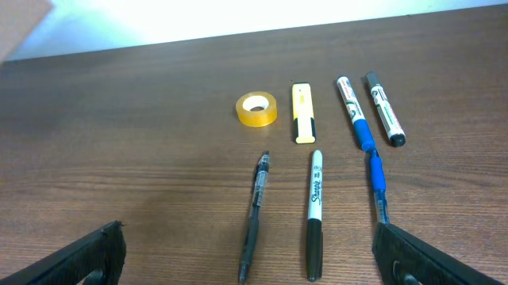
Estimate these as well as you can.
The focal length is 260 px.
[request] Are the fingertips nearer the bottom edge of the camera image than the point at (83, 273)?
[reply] No.
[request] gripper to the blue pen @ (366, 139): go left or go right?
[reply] Right.
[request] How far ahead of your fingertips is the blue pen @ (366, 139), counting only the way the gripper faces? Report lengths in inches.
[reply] 7.4 inches.
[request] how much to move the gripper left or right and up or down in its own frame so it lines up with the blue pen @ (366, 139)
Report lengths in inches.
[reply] Right: 4.9 inches, down: 1.8 inches.
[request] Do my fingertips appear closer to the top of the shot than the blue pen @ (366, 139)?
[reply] No.
